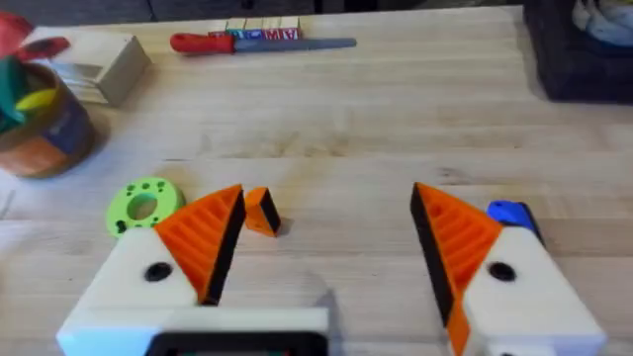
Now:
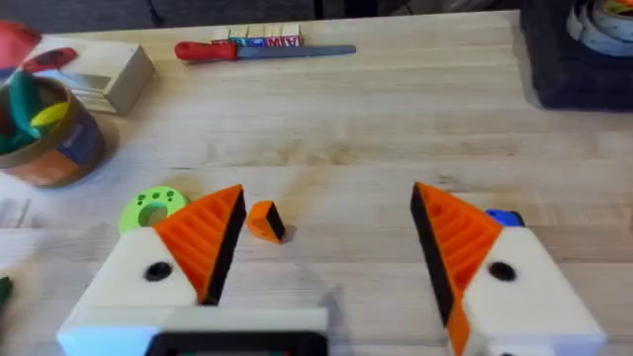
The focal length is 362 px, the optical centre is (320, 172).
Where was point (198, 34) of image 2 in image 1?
[195, 27]
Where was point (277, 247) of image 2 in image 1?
[272, 240]
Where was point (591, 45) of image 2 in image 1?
[599, 36]
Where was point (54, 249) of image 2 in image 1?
[38, 242]
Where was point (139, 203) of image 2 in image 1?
[128, 194]
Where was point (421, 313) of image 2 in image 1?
[424, 310]
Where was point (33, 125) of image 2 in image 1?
[17, 109]
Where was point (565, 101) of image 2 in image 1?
[571, 93]
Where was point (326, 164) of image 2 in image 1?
[325, 156]
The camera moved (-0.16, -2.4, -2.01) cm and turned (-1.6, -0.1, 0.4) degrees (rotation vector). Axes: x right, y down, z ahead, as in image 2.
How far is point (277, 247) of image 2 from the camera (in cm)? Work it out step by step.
Match in image 1: (272, 240)
Lens distortion: small
With the camera's turn undone = (272, 240) rotated by (1.6, 0.1, -0.4) degrees = (273, 230)
Shift in y = 230 - 247 = -17 px
Pixels from centre = 230 - 172 = 58 px
Depth = (focal length × move down - pixels from centre × move ahead) / shift = (362 × (-2.4) - 58 × (-2.01)) / (-17) = (-868.8 - (-116.58)) / (-17) = -752.22 / (-17) = 44.2 cm
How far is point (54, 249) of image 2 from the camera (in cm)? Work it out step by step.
Match in image 1: (38, 242)
Lens distortion: small
With the camera's turn undone = (38, 242) rotated by (1.6, 0.1, -0.4) degrees = (41, 233)
Shift in y = 233 - 249 = -16 px
Pixels from centre = 233 - 172 = 61 px
Depth = (focal length × move down - pixels from centre × move ahead) / shift = (362 × (-2.4) - 61 × (-2.01)) / (-16) = (-868.8 - (-122.61)) / (-16) = -746.19 / (-16) = 46.6 cm
